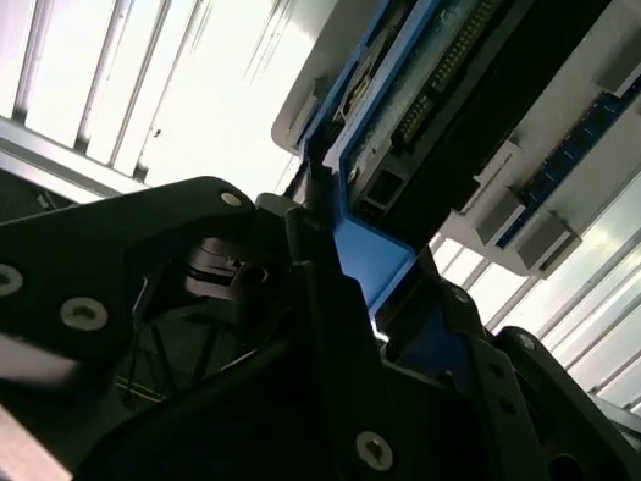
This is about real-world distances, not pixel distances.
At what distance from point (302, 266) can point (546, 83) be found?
6.2 cm

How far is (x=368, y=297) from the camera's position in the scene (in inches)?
4.85

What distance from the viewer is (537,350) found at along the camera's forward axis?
0.114 meters

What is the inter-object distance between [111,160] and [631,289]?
37.9cm

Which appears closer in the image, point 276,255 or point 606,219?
point 276,255

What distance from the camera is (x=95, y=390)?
6.4cm

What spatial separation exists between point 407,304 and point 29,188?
4.419 feet

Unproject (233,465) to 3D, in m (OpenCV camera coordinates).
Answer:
(-0.011, 0.029, 0.061)

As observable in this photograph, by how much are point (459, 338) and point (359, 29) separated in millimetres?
219

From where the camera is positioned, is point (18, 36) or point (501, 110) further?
point (18, 36)

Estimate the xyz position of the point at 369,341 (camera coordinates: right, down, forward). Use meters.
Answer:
(0.008, 0.017, 0.082)

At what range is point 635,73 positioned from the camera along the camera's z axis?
0.818 ft

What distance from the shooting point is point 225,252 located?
0.104 metres

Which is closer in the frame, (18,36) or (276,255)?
(276,255)

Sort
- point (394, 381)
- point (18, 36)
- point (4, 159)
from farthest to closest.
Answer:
point (4, 159) → point (18, 36) → point (394, 381)

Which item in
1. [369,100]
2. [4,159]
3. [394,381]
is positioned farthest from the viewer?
[4,159]

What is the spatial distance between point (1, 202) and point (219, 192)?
55.09 inches

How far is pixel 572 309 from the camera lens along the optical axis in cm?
36.3

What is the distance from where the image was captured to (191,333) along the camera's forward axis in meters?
1.372

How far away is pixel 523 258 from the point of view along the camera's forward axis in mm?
322

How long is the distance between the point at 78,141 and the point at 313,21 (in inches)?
6.60

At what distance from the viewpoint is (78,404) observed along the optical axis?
6.3cm

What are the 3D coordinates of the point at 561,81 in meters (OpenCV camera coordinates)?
(0.138, -0.091, 0.274)
